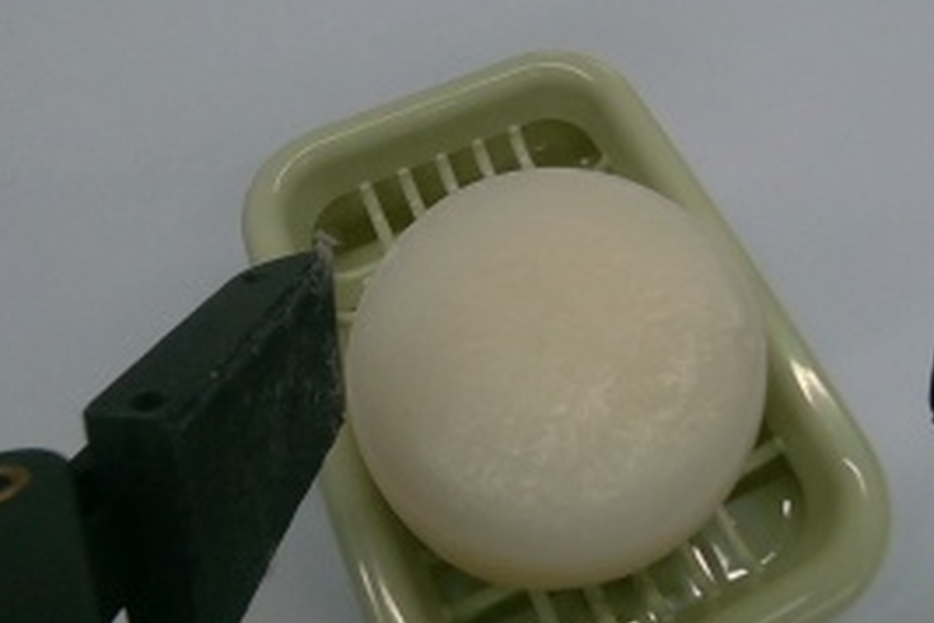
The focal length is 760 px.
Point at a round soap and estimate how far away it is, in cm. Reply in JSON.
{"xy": [557, 372], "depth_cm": 11.1}
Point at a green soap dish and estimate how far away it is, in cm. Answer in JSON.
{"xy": [820, 526], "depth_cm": 12.4}
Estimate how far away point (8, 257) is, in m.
0.18
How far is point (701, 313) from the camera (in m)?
0.12
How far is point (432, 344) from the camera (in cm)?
11.5
